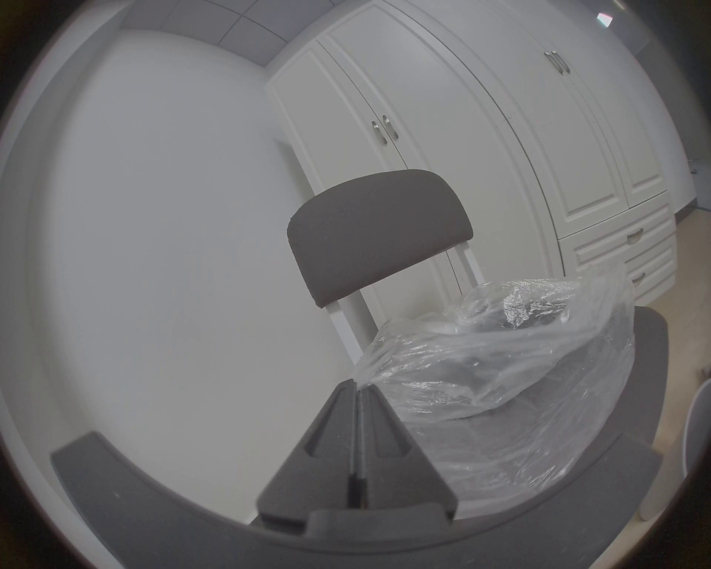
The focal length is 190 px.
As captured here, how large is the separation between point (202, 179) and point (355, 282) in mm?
793

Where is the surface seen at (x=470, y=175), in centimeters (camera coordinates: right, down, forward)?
(38.2, -36.7, 52.5)

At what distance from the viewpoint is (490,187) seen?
509 mm

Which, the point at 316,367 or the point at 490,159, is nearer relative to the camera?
the point at 490,159

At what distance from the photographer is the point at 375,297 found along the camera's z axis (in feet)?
2.715

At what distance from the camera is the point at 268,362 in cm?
62.0

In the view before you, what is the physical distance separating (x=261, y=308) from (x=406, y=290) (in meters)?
0.565

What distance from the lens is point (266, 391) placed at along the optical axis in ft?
1.874

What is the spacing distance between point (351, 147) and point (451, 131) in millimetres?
377

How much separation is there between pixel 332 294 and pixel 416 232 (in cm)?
20.0

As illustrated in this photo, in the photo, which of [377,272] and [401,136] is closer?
[377,272]

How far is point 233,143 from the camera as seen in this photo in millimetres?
761

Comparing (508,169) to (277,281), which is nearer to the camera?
(508,169)

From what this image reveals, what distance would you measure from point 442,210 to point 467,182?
12.11 inches

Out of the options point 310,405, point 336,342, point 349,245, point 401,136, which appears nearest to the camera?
point 349,245

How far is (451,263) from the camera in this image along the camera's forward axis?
0.649 metres

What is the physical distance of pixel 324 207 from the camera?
329mm

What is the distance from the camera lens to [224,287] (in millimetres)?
576

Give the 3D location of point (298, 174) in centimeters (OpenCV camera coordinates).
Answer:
(-38.4, -74.8, 116.0)

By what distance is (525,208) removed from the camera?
47.5 centimetres

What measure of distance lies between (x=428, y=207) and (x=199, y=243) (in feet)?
2.304

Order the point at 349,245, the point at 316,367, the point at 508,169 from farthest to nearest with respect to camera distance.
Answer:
1. the point at 316,367
2. the point at 508,169
3. the point at 349,245

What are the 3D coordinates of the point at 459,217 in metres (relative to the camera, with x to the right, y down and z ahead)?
(0.234, -0.153, 0.385)
